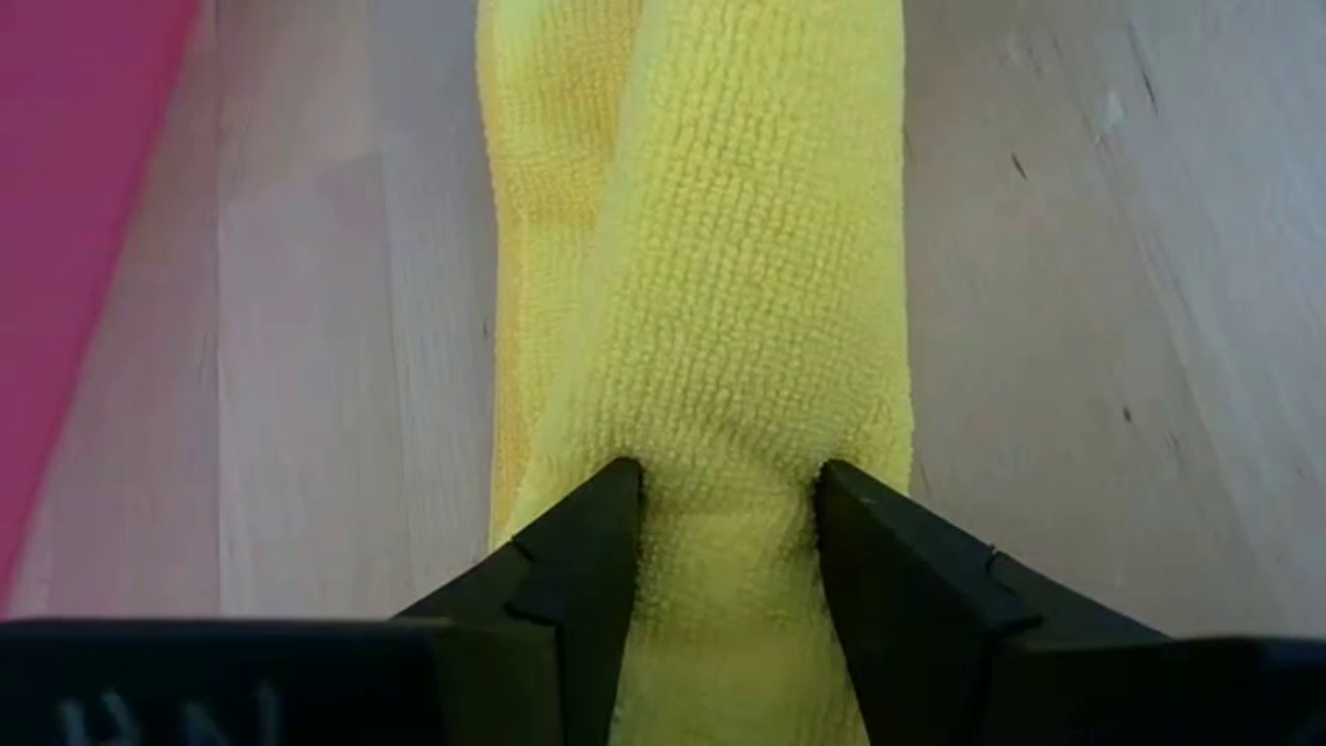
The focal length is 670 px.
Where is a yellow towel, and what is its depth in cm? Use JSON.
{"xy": [693, 117], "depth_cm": 10.1}
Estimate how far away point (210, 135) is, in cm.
16.2
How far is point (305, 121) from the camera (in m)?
0.155
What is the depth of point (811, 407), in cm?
10.4
